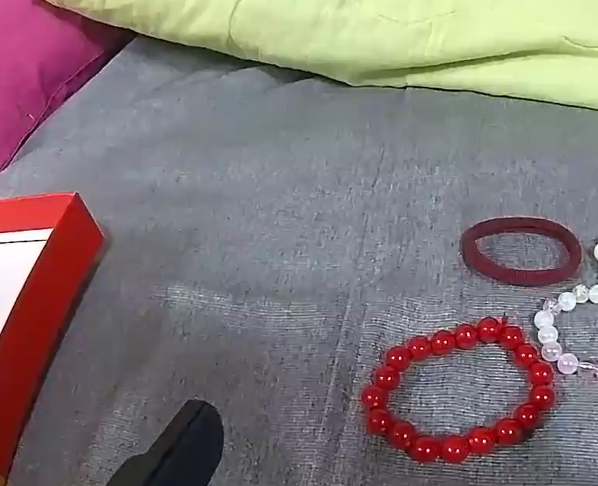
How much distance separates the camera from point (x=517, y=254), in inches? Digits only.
7.7

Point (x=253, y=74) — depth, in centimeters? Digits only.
36.7

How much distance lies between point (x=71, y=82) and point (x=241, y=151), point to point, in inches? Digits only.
9.8

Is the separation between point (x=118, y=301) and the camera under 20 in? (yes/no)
Yes.

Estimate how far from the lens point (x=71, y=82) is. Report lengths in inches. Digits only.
16.2

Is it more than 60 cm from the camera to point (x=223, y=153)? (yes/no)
No.

